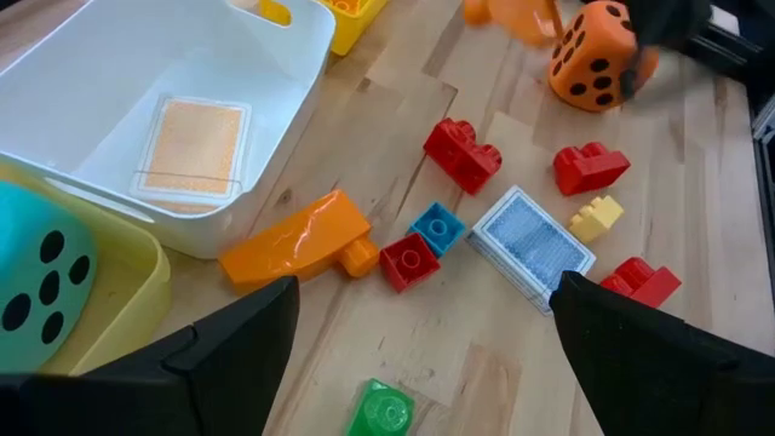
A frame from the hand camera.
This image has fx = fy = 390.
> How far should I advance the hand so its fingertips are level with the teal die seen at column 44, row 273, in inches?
Something like 2.9 in.
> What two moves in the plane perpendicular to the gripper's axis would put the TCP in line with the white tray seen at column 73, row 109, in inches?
Shift 8.6 in to the left and 1.5 in up.
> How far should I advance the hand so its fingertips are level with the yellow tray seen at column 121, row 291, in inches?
Something like 4.6 in.
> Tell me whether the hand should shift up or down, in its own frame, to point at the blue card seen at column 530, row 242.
For pointing at the blue card seen at column 530, row 242, the required vertical shift in gripper coordinates is down.
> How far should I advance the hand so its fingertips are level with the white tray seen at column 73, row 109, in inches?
Something like 6.5 in.
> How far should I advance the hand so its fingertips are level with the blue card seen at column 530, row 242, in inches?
Something like 7.6 in.
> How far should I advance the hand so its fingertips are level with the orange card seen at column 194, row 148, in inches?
Something like 7.1 in.
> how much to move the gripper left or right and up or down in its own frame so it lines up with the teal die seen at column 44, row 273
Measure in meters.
The alignment correction needed for the teal die seen at column 44, row 273 in the tool frame is 0.182 m to the left and 0.034 m down.
